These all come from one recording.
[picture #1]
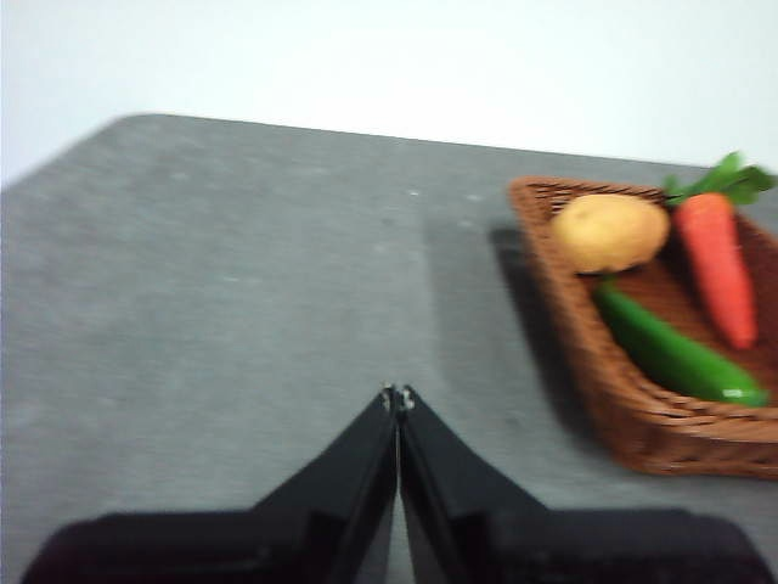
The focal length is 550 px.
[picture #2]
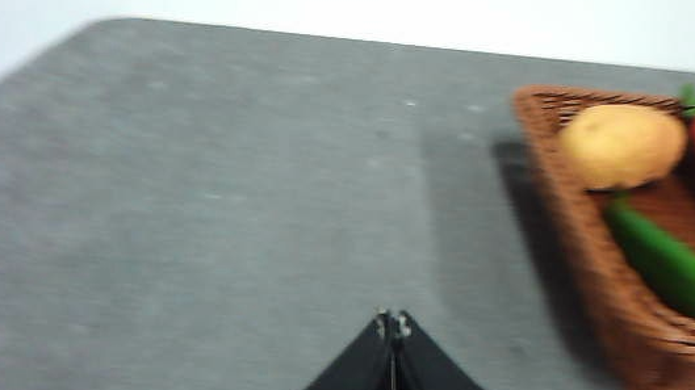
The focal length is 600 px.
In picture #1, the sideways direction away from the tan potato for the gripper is left.
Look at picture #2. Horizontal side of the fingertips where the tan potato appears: right
